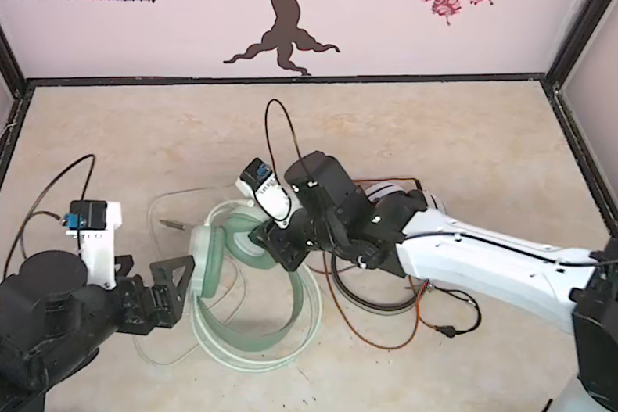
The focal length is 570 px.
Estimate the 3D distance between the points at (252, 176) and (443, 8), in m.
0.659
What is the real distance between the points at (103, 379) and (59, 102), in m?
0.596
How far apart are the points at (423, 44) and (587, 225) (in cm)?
47.2
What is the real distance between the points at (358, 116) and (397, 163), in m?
0.136
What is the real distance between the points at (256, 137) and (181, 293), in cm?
54.4
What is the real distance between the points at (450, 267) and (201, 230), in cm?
36.0
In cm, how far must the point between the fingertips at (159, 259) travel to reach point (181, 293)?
7.5
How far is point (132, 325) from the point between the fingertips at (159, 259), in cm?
10.6
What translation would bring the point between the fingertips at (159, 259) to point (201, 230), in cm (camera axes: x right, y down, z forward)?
3.9, -1.7, 11.0
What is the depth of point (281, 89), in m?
1.232
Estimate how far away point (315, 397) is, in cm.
82.8
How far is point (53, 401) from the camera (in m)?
0.828
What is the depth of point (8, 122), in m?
1.223
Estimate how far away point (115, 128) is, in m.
1.158
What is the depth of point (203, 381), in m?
0.845
